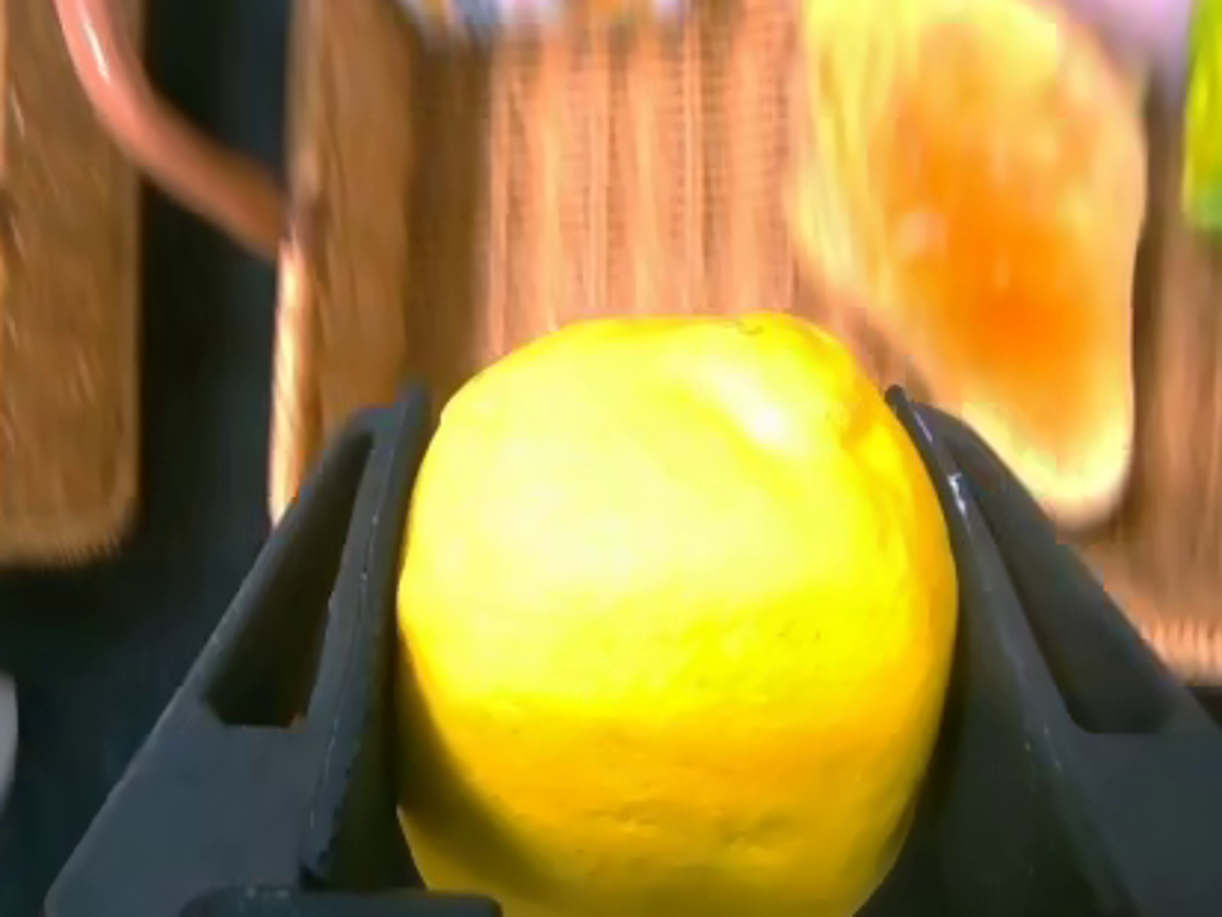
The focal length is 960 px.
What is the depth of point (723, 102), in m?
0.273
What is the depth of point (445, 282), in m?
0.289
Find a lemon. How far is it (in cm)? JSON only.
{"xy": [679, 584], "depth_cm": 8.9}
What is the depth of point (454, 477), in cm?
10.4
